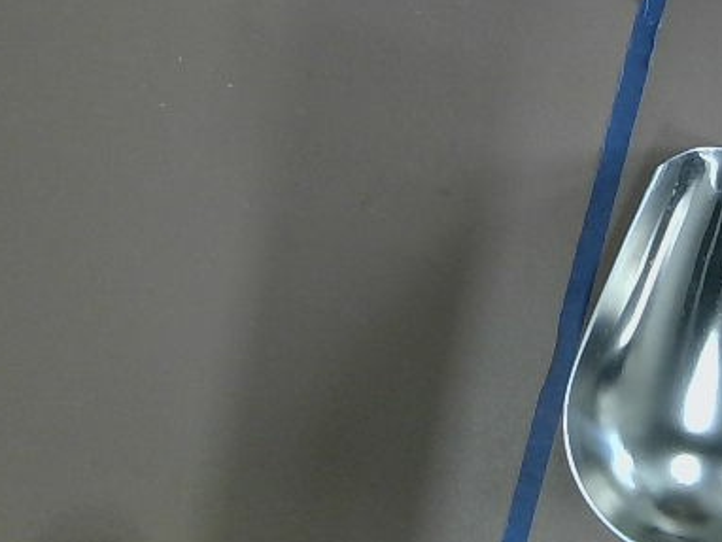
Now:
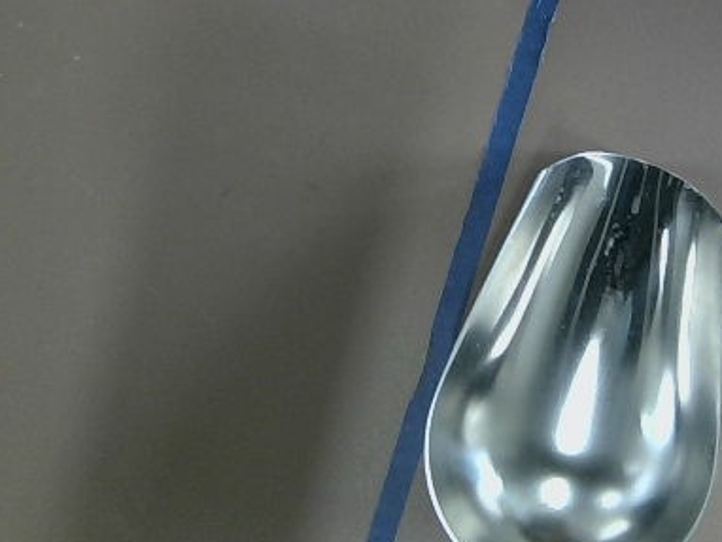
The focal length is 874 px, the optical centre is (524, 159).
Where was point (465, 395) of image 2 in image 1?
[597, 380]
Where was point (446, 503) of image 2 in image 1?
[585, 477]
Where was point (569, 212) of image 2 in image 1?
[685, 205]
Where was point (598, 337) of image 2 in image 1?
[717, 322]
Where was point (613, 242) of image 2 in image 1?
out of view
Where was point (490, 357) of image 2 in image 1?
[618, 346]
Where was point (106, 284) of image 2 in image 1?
[265, 288]
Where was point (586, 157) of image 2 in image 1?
[699, 153]
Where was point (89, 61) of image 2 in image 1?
[242, 88]
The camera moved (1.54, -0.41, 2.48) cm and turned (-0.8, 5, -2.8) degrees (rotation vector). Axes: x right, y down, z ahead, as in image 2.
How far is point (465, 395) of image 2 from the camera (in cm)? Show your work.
In image 1: (597, 380)
Lens distortion: small
With the camera's turn undone = (597, 380) rotated by (0.8, -5, 2.8) degrees = (510, 368)
Disparity in x = 510 - 465 = 45 px
Pixels from centre = 510 - 524 = -14 px
Depth = (focal length × move right - pixels from centre × move ahead) / disparity = (874 × 1.54 - (-14) × 2.48) / 45 = (1345.96 - (-34.72)) / 45 = 1380.68 / 45 = 30.7 cm
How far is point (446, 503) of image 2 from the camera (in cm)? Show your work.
In image 1: (585, 477)
Lens distortion: small
With the camera's turn undone = (585, 477) rotated by (0.8, -5, 2.8) degrees = (493, 464)
Disparity in x = 493 - 446 = 47 px
Pixels from centre = 493 - 524 = -31 px
Depth = (focal length × move right - pixels from centre × move ahead) / disparity = (874 × 1.54 - (-31) × 2.48) / 47 = (1345.96 - (-76.88)) / 47 = 1422.84 / 47 = 30.3 cm
